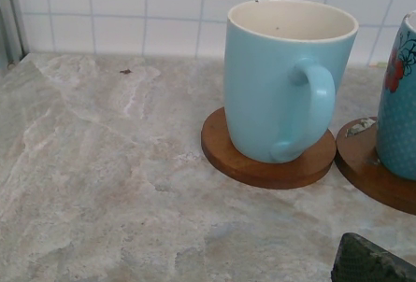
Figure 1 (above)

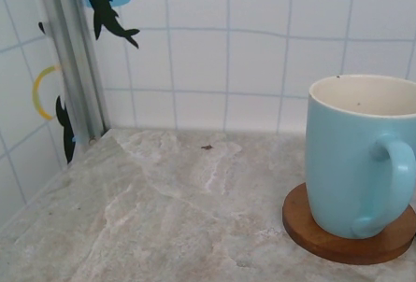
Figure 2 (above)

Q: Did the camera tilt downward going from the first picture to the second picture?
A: no
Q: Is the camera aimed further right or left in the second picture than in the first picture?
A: left
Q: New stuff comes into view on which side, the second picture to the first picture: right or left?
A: right
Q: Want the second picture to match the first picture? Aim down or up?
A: down
